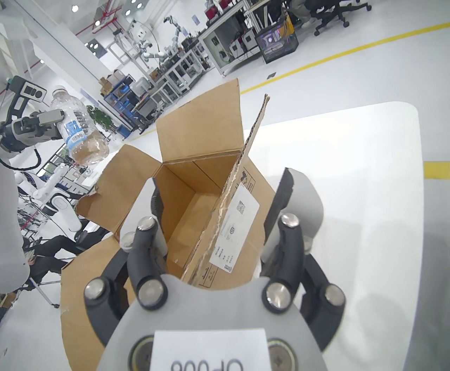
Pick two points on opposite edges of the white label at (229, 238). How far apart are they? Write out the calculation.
True span ~ 12.7 cm
Endpoints: (218, 267), (249, 192)
Span in the image = sqrt((249 - 218)**2 + (267 - 192)**2) = 81 px
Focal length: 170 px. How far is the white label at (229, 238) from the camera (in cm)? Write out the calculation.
Depth = focal length * true span / span in the image = 170 * 12.7 / 81 = 26.7 cm
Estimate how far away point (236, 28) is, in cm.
303.8
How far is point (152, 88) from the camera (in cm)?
469.4
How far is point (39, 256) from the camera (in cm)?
167.3
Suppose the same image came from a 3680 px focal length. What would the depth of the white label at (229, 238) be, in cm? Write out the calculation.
Depth = focal length * true span / span in the image = 3680 * 12.7 / 81 = 577.0 cm
